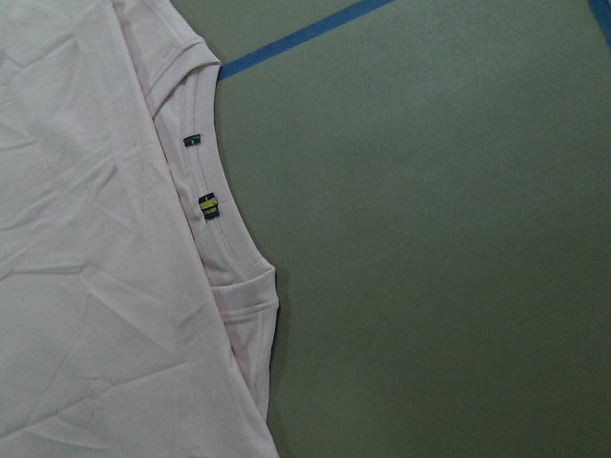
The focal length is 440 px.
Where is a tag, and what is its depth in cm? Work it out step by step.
Pixel: (208, 204)
Endpoints: (205, 196), (214, 217)
Size in pixels = √((214 - 205)² + (217 - 196)²) = 23 px
Real size ≈ 1.6 cm
Depth = focal length × real size / size in pixels = 440 × 1.6 / 23 = 30.6 cm
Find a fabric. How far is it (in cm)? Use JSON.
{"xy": [138, 302], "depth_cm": 30.6}
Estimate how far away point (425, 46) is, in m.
0.27
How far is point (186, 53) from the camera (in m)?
0.32
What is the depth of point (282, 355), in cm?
27.3
